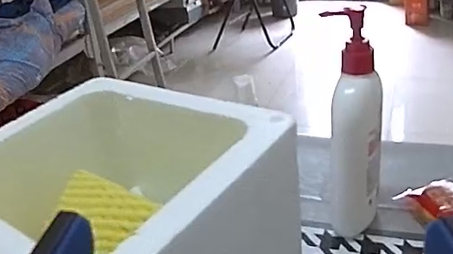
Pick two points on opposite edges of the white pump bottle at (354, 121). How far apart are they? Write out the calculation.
True size ≈ 4.3 cm
Edge pixels: (330, 123), (382, 120)
Size in the image = √((382 − 330)² + (123 − 120)²) = 52 px
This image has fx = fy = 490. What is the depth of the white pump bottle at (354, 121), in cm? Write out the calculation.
Distance from the camera = focal length × true size ÷ size in the image = 490 × 4.3 ÷ 52 = 40.5 cm
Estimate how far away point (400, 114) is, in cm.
218.3
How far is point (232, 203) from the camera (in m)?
0.236
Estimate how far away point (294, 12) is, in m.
3.695
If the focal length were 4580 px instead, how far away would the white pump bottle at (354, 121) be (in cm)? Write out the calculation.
Distance from the camera = focal length × true size ÷ size in the image = 4580 × 4.3 ÷ 52 = 378.7 cm
